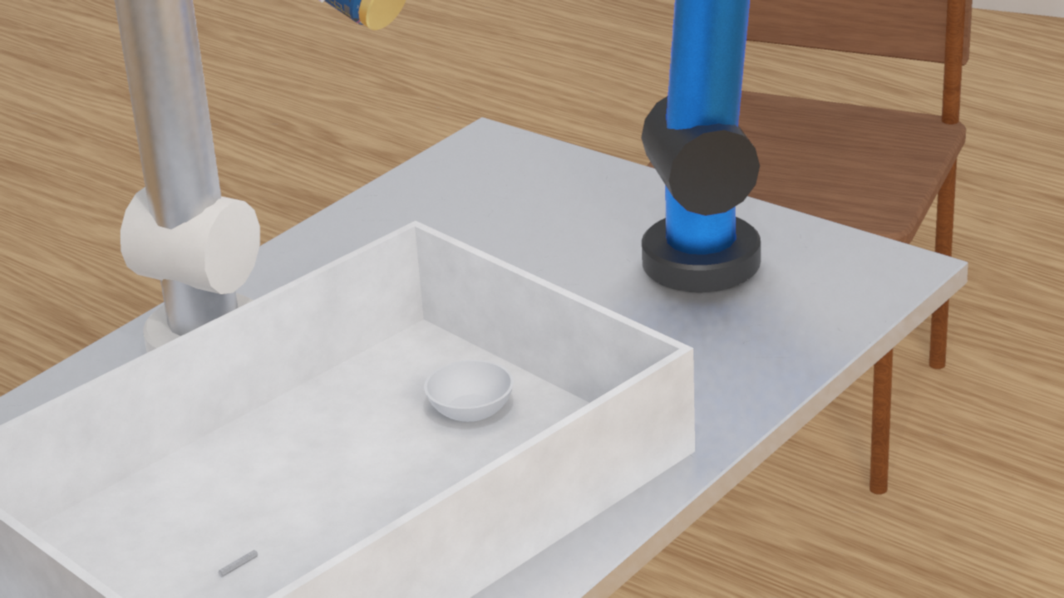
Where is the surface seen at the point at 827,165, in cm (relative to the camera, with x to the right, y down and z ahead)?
(45.3, -20.5, 316.5)

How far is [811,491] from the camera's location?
3.218m

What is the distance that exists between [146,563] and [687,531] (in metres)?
1.366

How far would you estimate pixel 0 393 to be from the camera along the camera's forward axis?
359.5 centimetres

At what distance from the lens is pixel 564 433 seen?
6.153 ft

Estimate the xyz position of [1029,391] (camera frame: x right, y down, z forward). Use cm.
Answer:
(82.6, 15.4, 342.4)

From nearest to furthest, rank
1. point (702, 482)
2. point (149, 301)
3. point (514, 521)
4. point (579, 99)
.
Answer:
point (514, 521)
point (702, 482)
point (149, 301)
point (579, 99)

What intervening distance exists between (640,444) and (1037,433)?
5.019ft

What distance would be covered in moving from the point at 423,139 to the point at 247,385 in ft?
7.517

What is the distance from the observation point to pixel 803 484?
323.4cm

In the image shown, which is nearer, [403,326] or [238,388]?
[238,388]

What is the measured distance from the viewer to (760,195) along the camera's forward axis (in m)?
3.093

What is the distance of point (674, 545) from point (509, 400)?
1056 millimetres

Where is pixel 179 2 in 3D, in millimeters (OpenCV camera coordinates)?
(-346, -292, 2027)

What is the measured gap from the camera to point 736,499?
3.210 m

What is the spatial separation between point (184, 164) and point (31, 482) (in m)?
0.363

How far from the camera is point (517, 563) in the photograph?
1.890 m

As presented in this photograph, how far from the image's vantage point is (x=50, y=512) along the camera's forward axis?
199.0cm

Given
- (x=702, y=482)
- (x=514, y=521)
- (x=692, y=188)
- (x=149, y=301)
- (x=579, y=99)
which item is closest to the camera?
(x=514, y=521)

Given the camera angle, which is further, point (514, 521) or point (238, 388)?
point (238, 388)

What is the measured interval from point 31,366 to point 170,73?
173.3 centimetres

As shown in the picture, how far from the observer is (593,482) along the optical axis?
6.338ft
